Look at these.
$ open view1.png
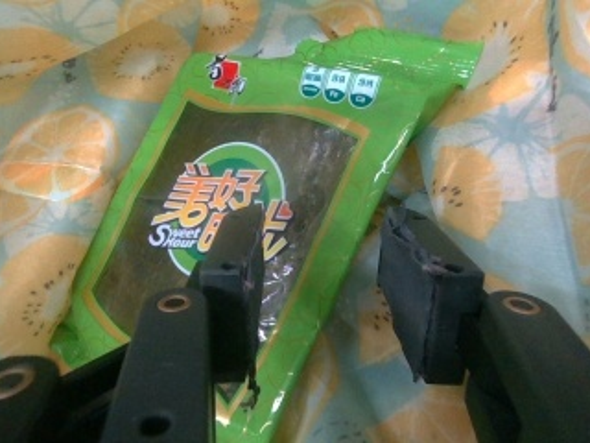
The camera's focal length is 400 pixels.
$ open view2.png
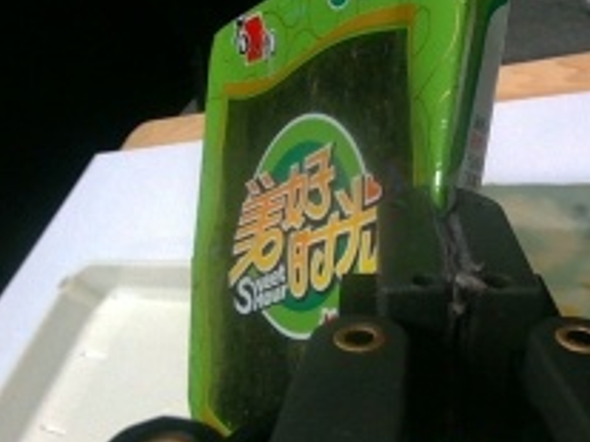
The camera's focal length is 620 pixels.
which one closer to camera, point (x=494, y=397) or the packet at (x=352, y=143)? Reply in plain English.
In the depth comparison of point (x=494, y=397) and the packet at (x=352, y=143), the closer one is point (x=494, y=397).

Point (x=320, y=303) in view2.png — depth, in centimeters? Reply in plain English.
From the look of it, point (x=320, y=303) in view2.png is 13.1cm from the camera.

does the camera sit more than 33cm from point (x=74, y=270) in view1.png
No

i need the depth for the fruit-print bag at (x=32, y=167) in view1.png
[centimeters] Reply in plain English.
The scene depth at the fruit-print bag at (x=32, y=167) in view1.png is 15.3cm.

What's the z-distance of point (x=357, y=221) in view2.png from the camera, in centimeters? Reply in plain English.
The scene depth at point (x=357, y=221) in view2.png is 12.2cm.

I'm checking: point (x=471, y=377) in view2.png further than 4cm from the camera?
Yes

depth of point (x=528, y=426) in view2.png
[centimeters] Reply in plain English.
From the look of it, point (x=528, y=426) in view2.png is 7.5cm from the camera.

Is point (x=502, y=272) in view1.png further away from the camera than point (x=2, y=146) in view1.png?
No

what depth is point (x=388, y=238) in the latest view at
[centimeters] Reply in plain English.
The distance from the camera to point (x=388, y=238) in the latest view comes out to 8.9cm.

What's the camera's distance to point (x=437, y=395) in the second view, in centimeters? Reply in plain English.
From where the picture was taken, point (x=437, y=395) in the second view is about 8.0cm away.

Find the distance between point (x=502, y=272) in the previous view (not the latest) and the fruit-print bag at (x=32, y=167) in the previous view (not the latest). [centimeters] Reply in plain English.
The fruit-print bag at (x=32, y=167) in the previous view (not the latest) lies at a distance from point (x=502, y=272) in the previous view (not the latest) of about 16.5cm.

